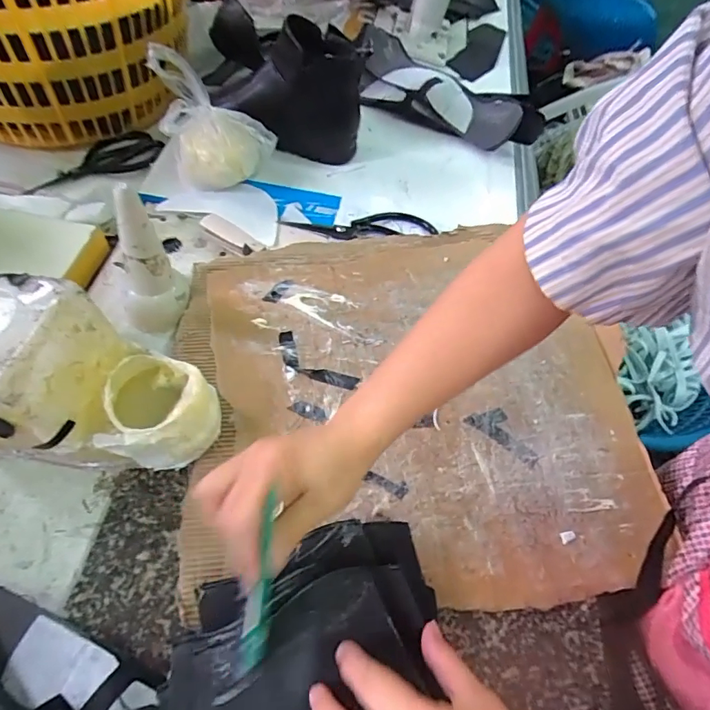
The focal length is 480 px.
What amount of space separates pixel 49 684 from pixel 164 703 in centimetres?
7.1

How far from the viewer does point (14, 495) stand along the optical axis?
1.291 feet

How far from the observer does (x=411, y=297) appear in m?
0.514

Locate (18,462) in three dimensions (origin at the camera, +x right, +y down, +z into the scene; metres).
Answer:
(-0.281, 0.090, 0.403)

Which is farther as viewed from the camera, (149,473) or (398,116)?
(398,116)

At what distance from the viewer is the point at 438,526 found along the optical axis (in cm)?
38.7

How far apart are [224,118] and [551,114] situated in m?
1.106

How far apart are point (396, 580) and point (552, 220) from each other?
0.834 ft

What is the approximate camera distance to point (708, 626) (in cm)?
33.3

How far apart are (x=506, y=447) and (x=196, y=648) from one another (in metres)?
0.286

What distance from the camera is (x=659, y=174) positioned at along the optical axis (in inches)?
8.89

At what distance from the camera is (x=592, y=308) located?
298 mm

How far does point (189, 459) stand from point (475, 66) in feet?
2.680

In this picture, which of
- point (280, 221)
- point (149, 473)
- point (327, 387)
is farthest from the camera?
point (280, 221)

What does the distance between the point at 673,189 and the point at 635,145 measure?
0.029 meters

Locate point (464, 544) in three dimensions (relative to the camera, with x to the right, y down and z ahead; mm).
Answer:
(87, 150, 382)

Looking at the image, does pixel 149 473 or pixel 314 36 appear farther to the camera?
pixel 314 36

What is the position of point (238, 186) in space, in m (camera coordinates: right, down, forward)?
(-0.151, -0.217, 0.622)

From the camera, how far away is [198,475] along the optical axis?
0.393 metres

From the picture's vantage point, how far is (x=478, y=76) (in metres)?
0.828

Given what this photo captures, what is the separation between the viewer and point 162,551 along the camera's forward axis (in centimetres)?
36.1

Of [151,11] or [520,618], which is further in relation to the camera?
[151,11]

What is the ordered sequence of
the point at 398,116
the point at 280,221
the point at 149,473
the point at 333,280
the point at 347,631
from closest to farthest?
the point at 347,631, the point at 149,473, the point at 333,280, the point at 280,221, the point at 398,116
